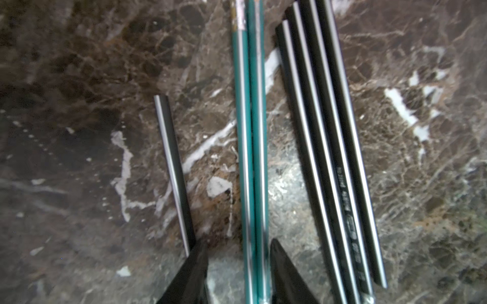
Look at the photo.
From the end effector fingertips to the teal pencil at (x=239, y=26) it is 108 mm.
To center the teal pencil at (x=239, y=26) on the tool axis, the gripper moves 1 mm right and 101 mm up.
